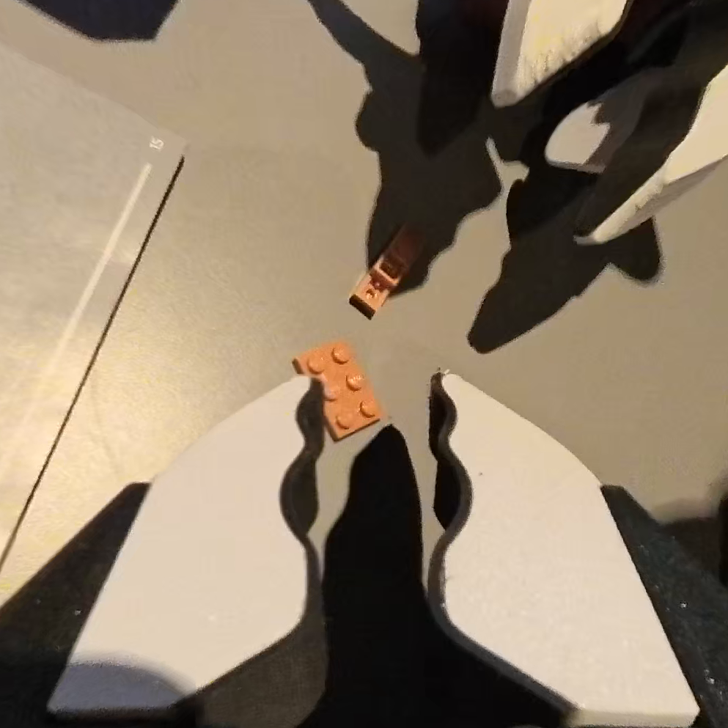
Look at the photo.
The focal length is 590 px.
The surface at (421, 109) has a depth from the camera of 0.212 metres.
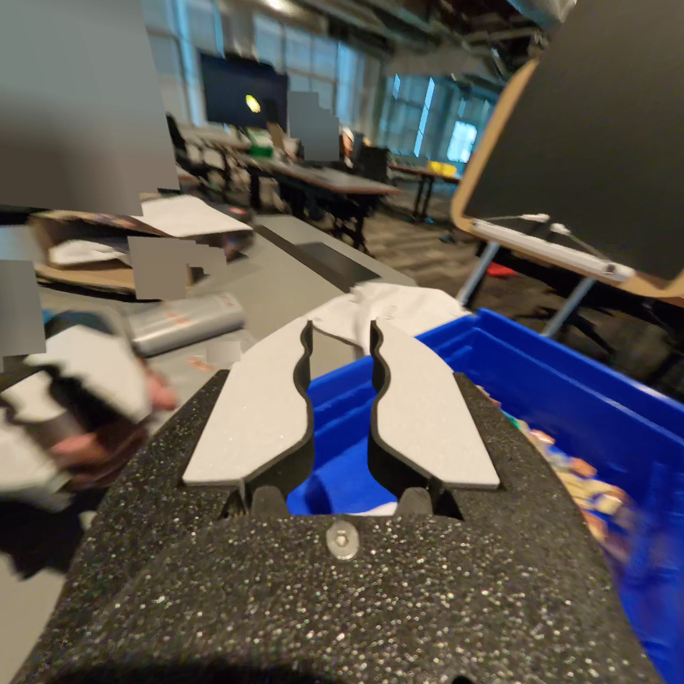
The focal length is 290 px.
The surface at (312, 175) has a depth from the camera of 2.747 metres.
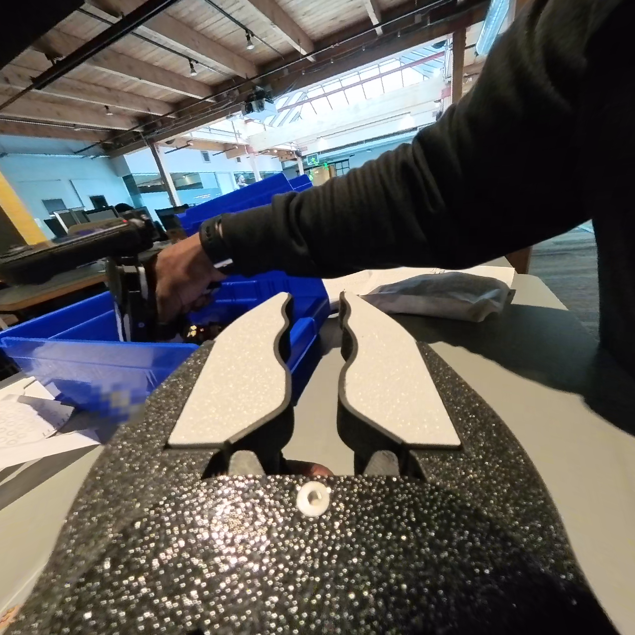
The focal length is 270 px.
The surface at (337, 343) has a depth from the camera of 0.336 metres.
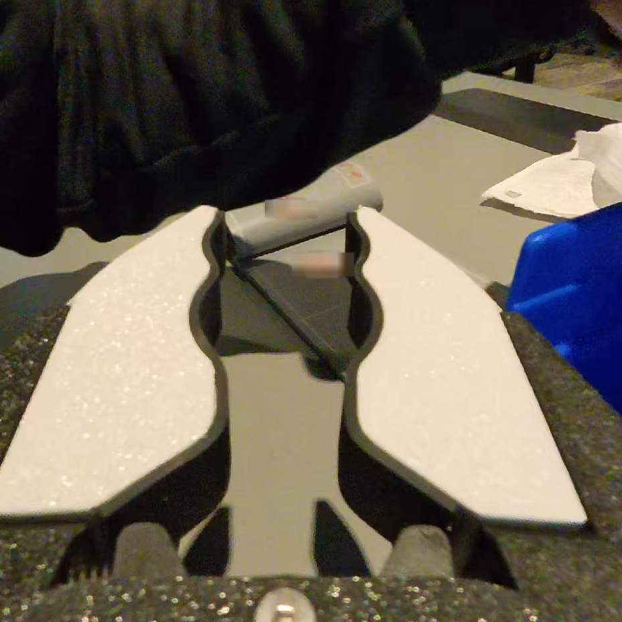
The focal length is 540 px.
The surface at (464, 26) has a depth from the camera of 0.171 metres.
